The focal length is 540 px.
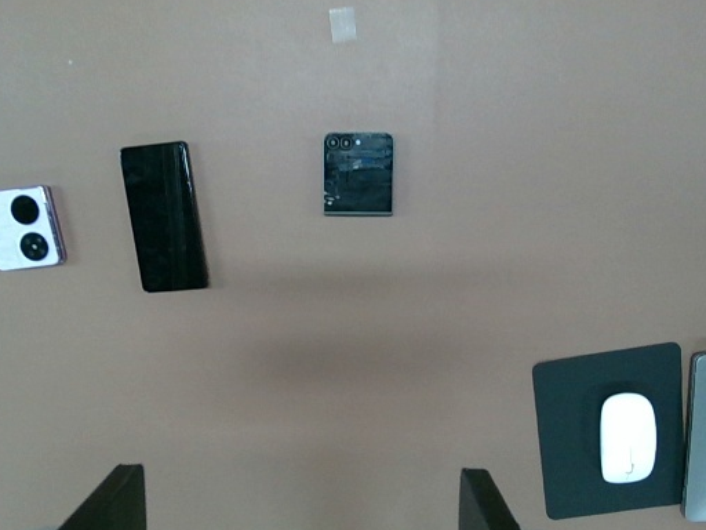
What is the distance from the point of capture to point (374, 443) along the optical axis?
62.2cm

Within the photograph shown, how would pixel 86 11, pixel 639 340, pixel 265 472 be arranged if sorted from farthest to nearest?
pixel 265 472 → pixel 639 340 → pixel 86 11

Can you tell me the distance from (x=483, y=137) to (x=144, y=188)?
1.159ft

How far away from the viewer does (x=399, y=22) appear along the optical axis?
524 mm

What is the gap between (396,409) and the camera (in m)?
0.61

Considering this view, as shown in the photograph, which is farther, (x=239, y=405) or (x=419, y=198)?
(x=239, y=405)

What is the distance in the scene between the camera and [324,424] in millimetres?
618

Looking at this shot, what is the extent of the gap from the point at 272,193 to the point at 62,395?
35.0 centimetres

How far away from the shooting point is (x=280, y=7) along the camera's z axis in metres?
0.52

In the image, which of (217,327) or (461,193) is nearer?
(461,193)

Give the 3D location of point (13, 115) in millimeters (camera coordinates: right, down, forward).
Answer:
(-355, -156, 548)

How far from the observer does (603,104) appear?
1.763 feet

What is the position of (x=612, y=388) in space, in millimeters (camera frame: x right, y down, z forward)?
(291, 139, 601)

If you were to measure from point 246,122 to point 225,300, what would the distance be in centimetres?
19.2

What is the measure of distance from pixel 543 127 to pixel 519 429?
13.19 inches

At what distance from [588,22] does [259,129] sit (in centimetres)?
33.5

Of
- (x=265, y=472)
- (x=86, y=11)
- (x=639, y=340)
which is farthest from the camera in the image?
(x=265, y=472)

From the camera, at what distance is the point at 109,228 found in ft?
1.88

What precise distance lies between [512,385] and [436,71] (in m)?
0.35

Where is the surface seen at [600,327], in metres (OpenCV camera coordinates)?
(0.270, 0.069, 0.587)

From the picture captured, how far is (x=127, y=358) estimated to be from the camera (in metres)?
0.60

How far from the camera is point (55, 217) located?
0.57m
